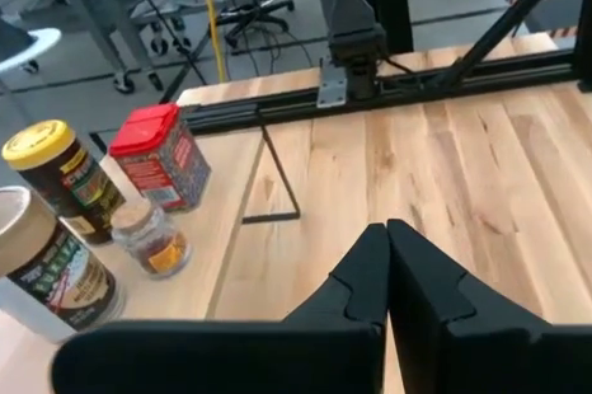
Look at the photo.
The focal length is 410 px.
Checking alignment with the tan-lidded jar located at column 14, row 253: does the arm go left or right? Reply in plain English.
Looks like left.

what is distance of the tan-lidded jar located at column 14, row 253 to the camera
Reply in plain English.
About 239 mm.

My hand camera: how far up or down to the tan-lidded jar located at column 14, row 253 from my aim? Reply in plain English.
The tan-lidded jar located at column 14, row 253 is 73 mm down.

